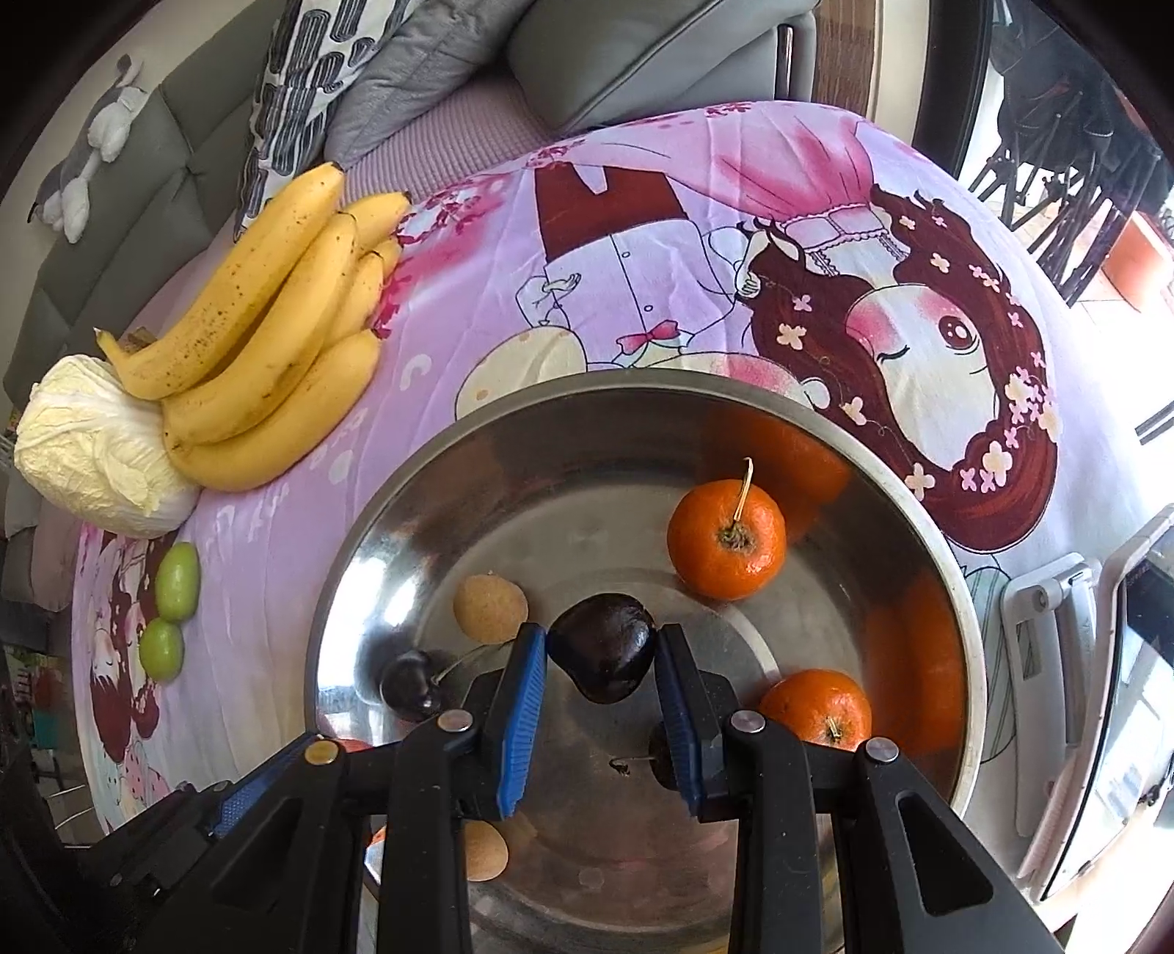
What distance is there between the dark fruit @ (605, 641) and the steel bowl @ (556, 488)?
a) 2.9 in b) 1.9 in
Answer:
a
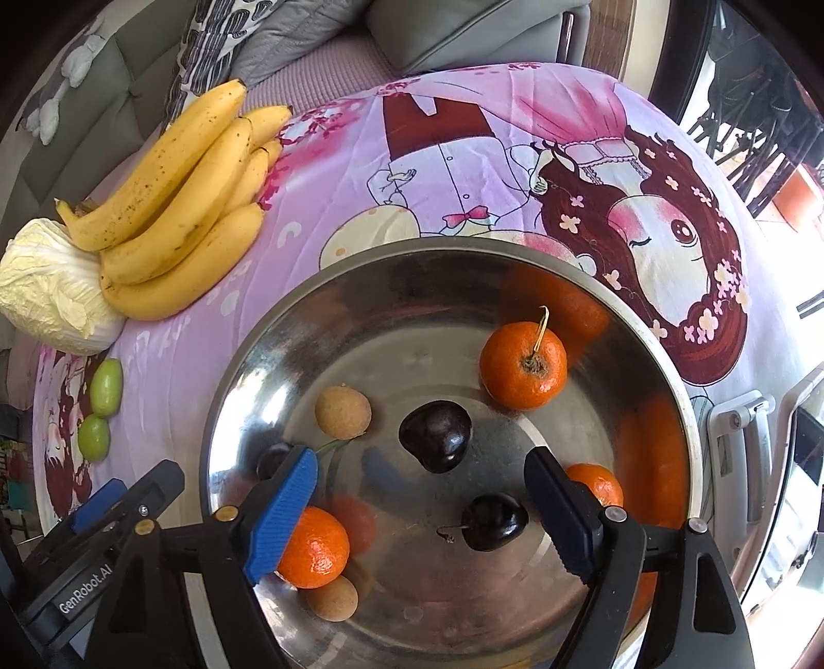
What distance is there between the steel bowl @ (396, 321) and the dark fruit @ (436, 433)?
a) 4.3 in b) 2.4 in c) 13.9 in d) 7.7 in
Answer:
b
